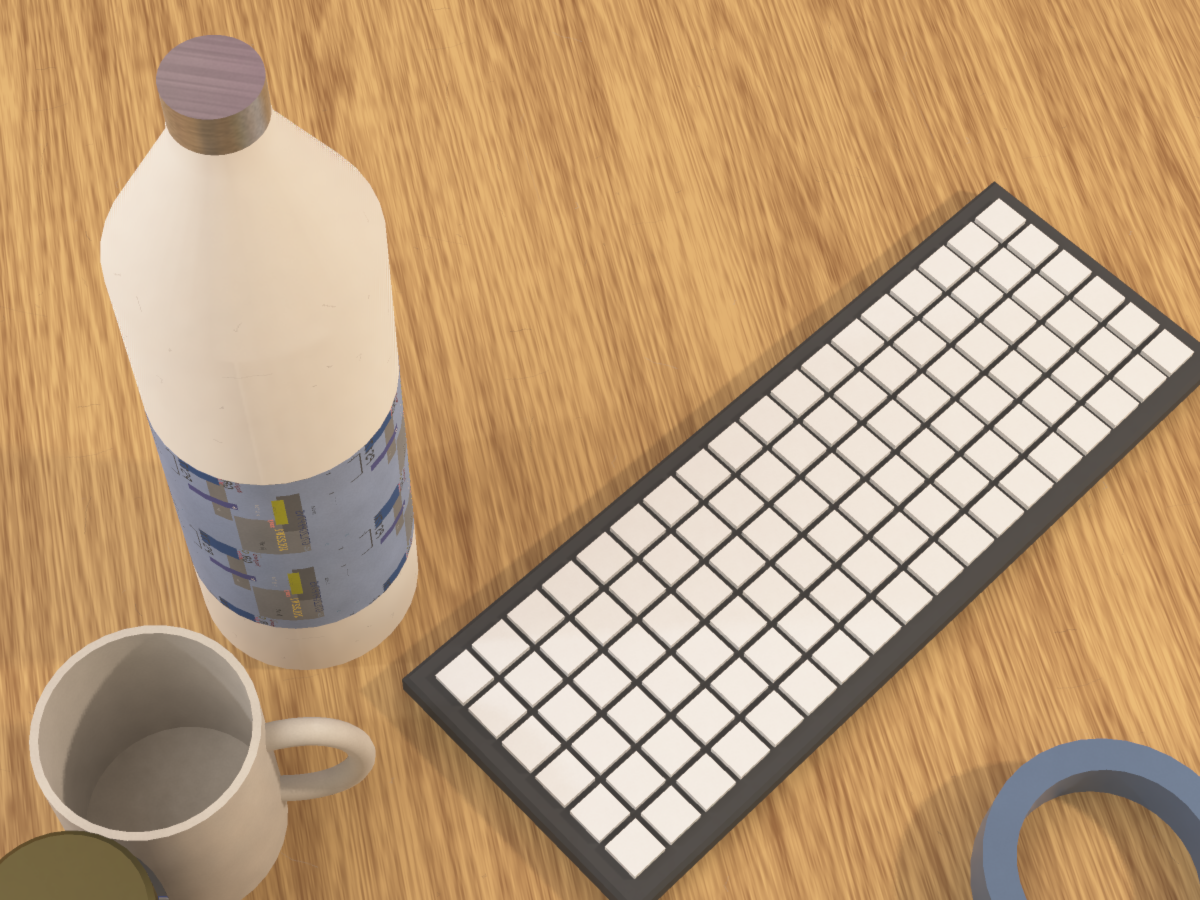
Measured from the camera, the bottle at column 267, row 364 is sixty-one centimetres away.
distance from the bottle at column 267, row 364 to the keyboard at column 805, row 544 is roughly twenty-nine centimetres
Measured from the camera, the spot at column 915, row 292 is eighty-nine centimetres away.
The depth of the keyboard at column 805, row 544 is eighty-three centimetres.
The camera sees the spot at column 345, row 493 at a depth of seventy centimetres.
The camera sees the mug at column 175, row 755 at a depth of seventy-nine centimetres.
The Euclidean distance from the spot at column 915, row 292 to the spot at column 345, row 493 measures thirty-one centimetres.
